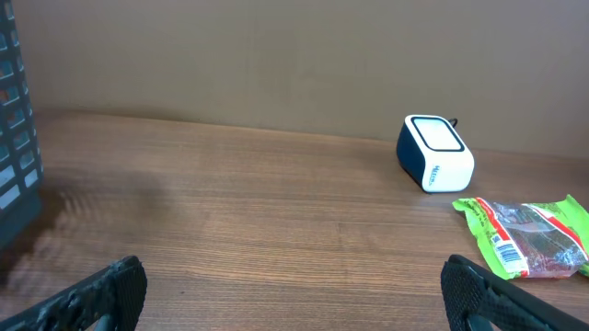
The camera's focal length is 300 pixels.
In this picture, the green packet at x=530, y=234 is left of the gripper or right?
right
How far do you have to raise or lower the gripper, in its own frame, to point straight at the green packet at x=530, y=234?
down: 15.5 cm
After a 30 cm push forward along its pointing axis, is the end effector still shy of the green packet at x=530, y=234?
no
